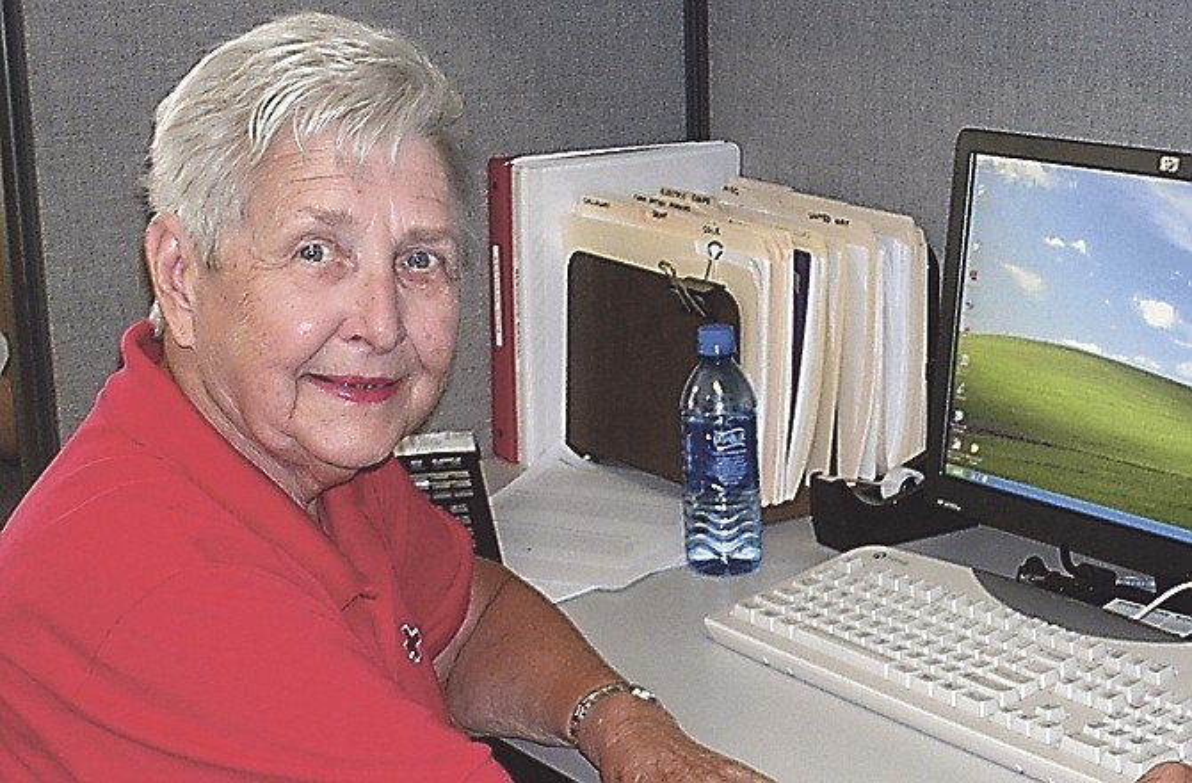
What's the camera depth reading for the black telephone at 452,483?
Options: 1.69 m | 2.60 m
Answer: 2.60 m
Report the depth value at the red binder at 502,314.
Options: 4.18 m | 2.81 m
Answer: 2.81 m
would the plastic water bottle at 721,460 be more than 0.12 m across
Options: Yes | No
Answer: No
Actual length of the red binder at 502,314, please.
Options: 2.08 m | 0.55 m | 0.29 m | 1.07 m
Answer: 0.29 m
